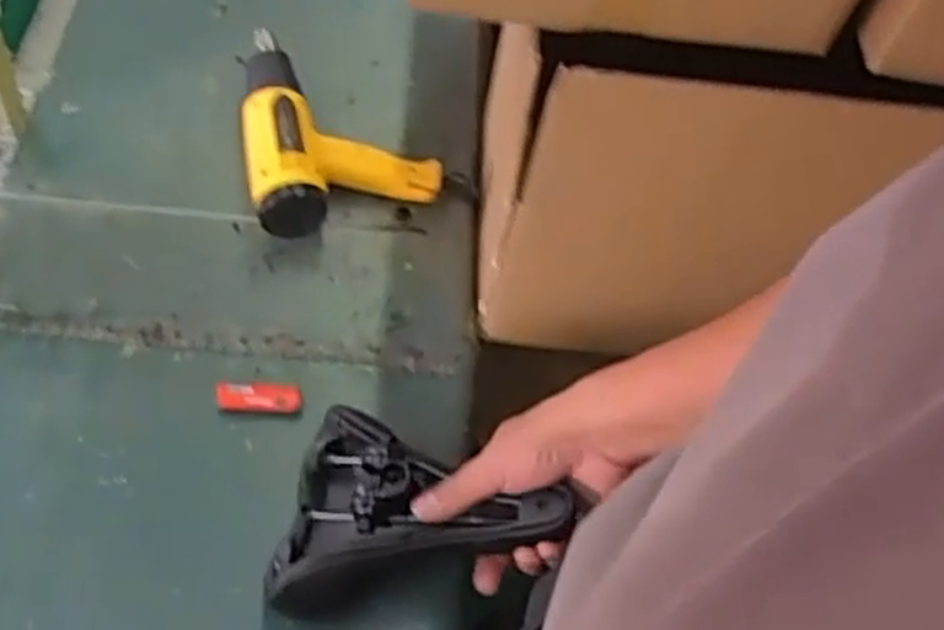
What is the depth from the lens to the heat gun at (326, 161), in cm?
102.0
